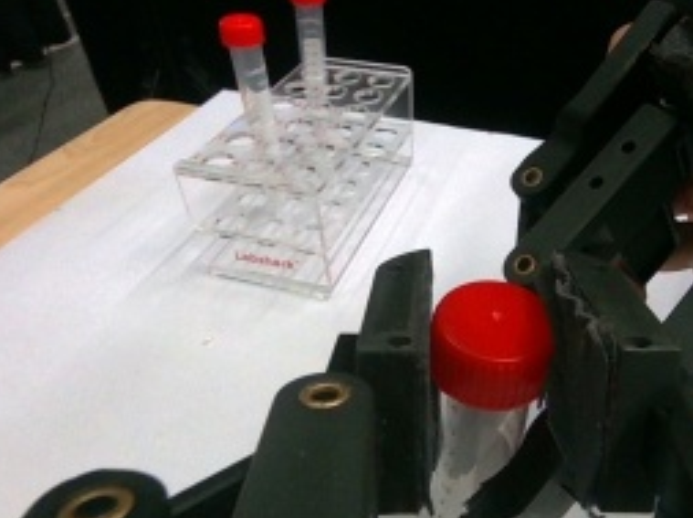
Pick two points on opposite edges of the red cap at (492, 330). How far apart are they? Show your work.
True size ≈ 2.0 cm
Endpoints: (486, 406), (497, 283)
Size in the image = √((497 - 486)² + (406 - 283)²) = 123 px
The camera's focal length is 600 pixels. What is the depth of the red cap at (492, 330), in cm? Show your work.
Depth = focal length × true size / size in the image = 600 × 2.0 / 123 = 9.8 cm
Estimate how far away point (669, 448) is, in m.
0.072
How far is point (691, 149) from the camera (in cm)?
13.7
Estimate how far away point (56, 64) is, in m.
2.152
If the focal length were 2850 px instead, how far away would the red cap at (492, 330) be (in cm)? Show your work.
Depth = focal length × true size / size in the image = 2850 × 2.0 / 123 = 46.3 cm
